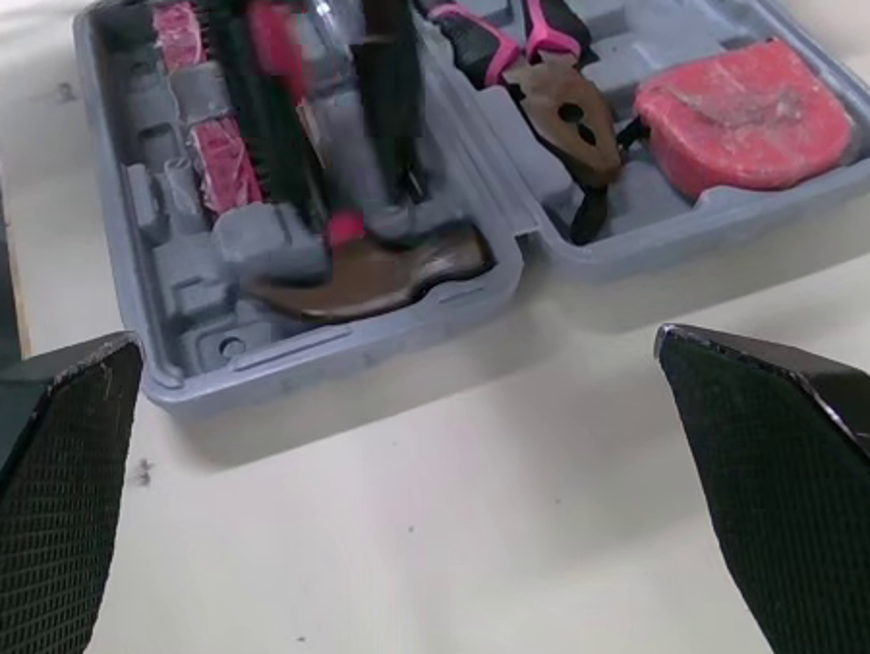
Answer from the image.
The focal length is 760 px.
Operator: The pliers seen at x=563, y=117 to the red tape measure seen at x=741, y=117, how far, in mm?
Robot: ~56 mm
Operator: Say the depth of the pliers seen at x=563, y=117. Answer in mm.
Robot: ~264 mm
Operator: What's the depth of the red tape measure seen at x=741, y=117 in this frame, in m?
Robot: ~0.241 m
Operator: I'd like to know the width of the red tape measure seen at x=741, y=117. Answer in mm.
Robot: ~60 mm
